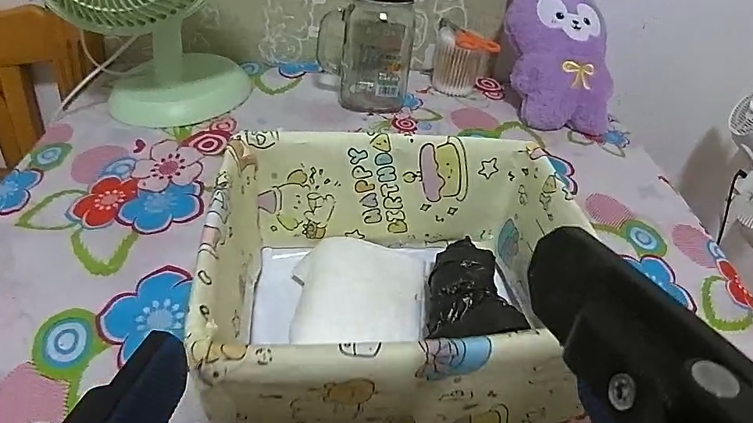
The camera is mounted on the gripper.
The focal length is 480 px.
Measured in real life, the narrower of the cotton swab jar and the purple plush is the cotton swab jar.
With respect to the purple plush, the folded white towel @ x=356, y=306 is positioned to the left in the frame.
The horizontal direction the yellow cartoon-print fabric box @ x=376, y=396 must move in the image to reach the purple plush is right.
Vertical direction in the photo, the cotton swab jar to the folded white towel @ x=356, y=306: down.
